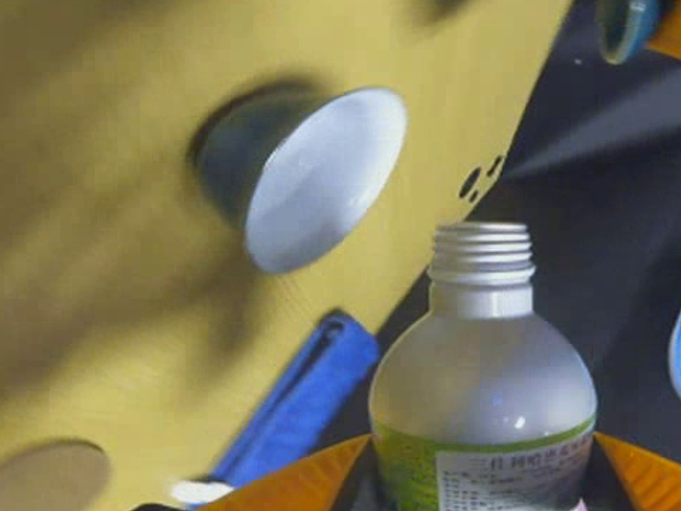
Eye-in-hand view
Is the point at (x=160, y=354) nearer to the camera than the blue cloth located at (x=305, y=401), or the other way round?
point at (x=160, y=354)
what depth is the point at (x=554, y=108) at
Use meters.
0.63
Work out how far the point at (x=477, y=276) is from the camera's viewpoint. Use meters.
0.11
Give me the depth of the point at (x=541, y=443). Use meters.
0.09
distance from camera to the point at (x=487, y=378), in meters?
0.10
